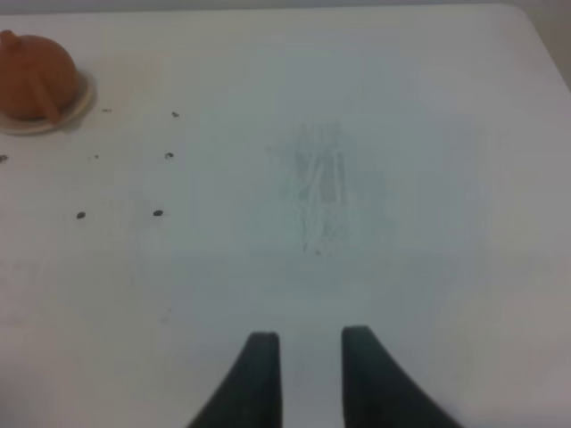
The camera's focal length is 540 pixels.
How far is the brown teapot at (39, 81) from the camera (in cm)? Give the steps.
Physical size ≈ 7.6 cm
Edges: (39, 37), (39, 118)
Apparent size = 118 − 37 = 81 px
Distance = focal length × physical size / apparent size = 540 × 7.6 / 81 = 50.7 cm
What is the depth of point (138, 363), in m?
0.381
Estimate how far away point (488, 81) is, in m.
0.584
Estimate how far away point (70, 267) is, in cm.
43.2
